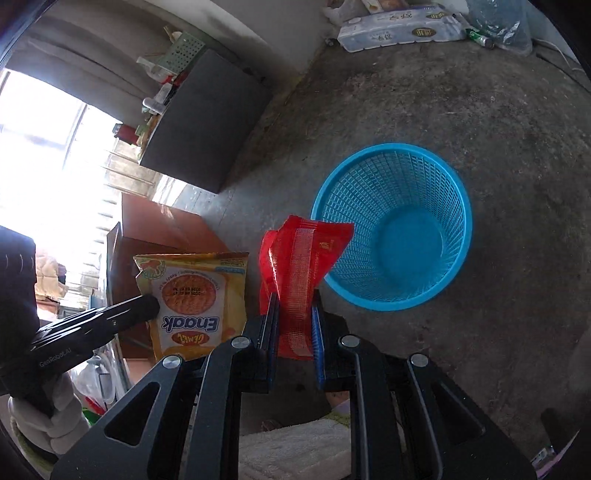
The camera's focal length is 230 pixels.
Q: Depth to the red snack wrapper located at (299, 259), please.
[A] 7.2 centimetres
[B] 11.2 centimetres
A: B
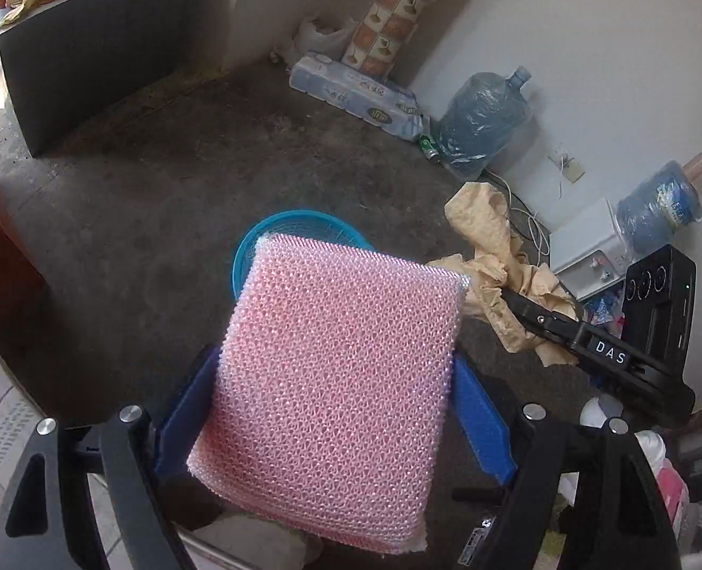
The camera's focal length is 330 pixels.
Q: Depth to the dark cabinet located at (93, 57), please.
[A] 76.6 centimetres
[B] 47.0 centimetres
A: B
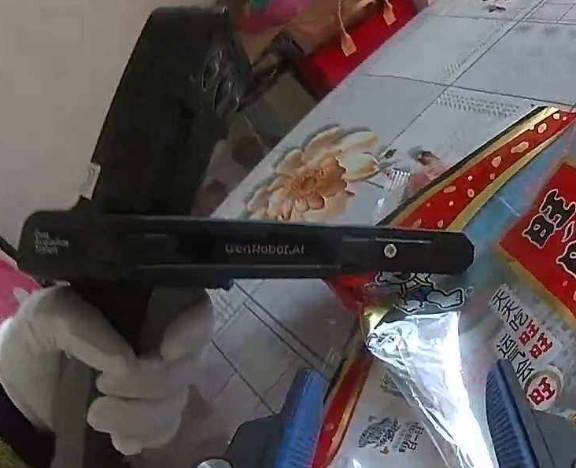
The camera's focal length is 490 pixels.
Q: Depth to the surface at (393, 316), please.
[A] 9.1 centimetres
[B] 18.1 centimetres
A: B
